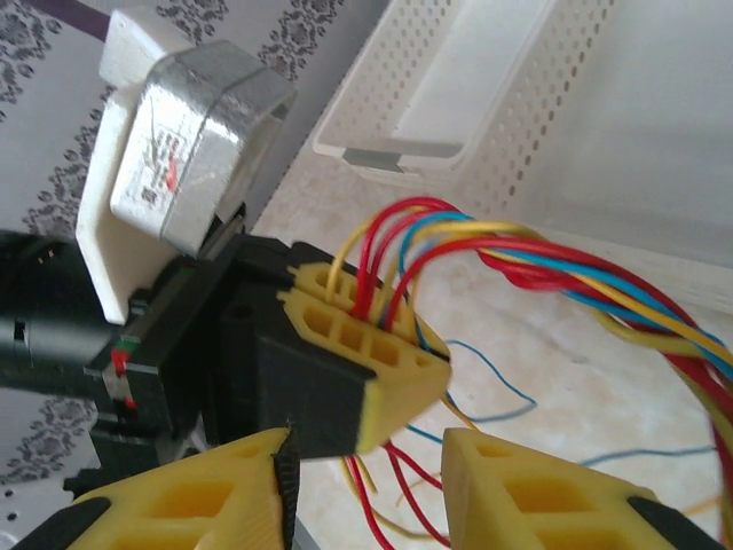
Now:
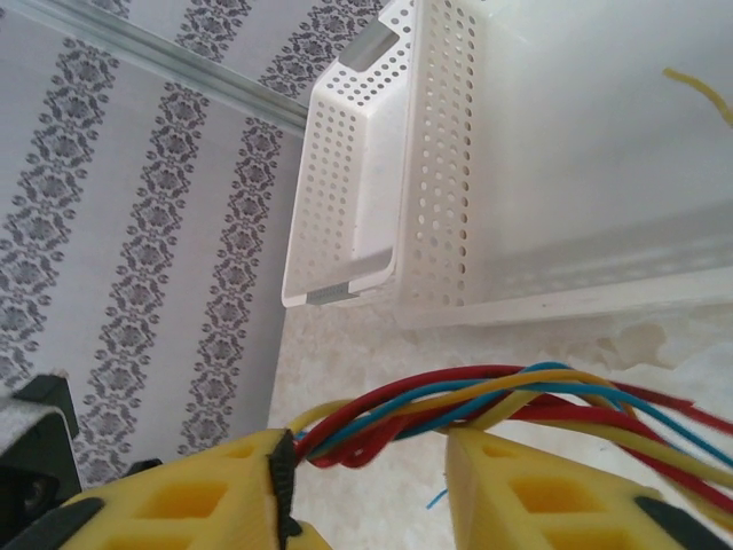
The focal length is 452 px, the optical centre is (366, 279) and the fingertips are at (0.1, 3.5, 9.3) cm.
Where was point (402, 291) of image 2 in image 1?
[457, 186]
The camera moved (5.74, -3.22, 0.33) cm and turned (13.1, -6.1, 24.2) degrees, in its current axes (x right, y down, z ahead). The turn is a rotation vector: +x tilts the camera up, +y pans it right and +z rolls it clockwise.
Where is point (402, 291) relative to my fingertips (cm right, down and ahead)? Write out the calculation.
Match in image 1: (457, 186)
Lens distortion: small
Without the rotation = (457, 186) rotated by (-13.1, 6.1, -24.2) degrees = (479, 248)
Disparity in x = 479 - 402 = 77 px
Pixels from centre = 479 - 366 = 113 px
Depth = (focal length * move right - pixels from centre * move ahead) / disparity = (452 * 5.74 - 113 * 0.33) / 77 = (2594.48 - 37.29) / 77 = 2557.19 / 77 = 33.2 cm
Right of the camera = (x - centre x) * depth / focal length = (402 - 366) * 33.2 / 452 = 2.6 cm
Down from the camera = (y - centre y) * depth / focal length = (291 - 279) * 33.2 / 452 = 0.9 cm
From the fingertips = (right, down, depth) - fingertips = (2.6, 0.9, 33.2) - (0.1, 3.5, 9.3) = (2.5, -2.6, 23.9) cm
Would closing now pinch that exact spot? no
